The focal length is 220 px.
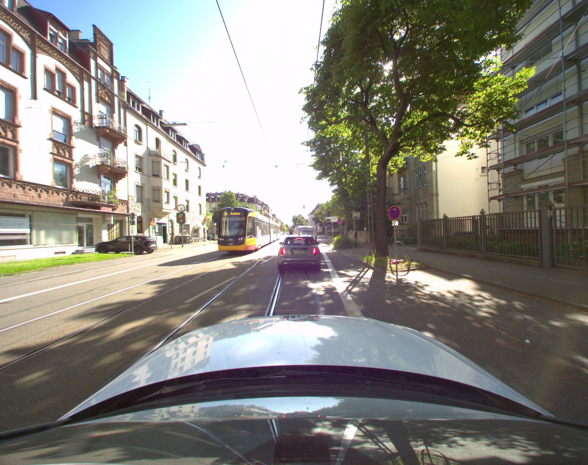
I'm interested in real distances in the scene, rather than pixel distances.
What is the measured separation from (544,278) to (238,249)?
49.5 feet

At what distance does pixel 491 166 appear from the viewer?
1460 centimetres

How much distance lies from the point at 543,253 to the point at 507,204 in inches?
378

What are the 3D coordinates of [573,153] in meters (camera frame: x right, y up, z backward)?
(14.01, 3.92, -11.21)

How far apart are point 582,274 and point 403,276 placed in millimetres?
4586

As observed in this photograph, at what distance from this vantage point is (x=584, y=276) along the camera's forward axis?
5955 mm

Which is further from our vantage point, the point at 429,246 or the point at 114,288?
the point at 429,246

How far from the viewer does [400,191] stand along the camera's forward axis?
29.8 metres

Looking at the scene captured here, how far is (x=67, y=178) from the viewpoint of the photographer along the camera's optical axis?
17.4 meters

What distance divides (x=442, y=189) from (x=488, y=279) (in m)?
19.4

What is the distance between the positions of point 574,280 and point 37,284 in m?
16.6

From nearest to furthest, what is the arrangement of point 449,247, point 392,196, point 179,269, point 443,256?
point 179,269 < point 443,256 < point 449,247 < point 392,196

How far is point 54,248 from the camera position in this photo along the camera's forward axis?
631 inches

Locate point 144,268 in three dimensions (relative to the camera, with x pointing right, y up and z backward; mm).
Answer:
(-7508, -1786, -10770)

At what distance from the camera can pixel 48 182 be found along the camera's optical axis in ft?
51.8

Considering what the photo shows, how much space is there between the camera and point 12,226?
13.7 m

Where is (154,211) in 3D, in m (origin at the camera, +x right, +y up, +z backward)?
(-17.69, 2.44, -27.08)

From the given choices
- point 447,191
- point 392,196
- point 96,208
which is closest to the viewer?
point 96,208

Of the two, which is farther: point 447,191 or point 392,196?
point 392,196

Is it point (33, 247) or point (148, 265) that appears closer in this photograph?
point (148, 265)

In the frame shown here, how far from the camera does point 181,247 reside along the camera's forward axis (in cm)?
2636

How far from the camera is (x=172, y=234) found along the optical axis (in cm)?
3222

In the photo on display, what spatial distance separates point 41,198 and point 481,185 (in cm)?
3742
